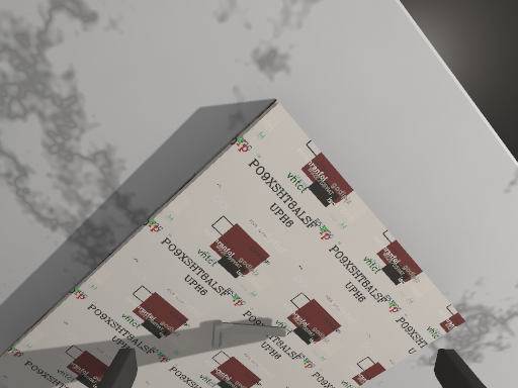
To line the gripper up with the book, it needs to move 16 millimeters left.
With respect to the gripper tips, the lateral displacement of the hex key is 17 millimeters left.
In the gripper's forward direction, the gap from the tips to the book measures 33 millimeters.
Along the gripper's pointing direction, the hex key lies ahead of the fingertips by 30 millimeters.
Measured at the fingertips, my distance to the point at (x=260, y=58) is 116 millimeters.
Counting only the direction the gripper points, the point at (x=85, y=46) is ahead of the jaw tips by 48 millimeters.
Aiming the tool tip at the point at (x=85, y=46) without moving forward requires 79 millimeters left and 110 millimeters up.
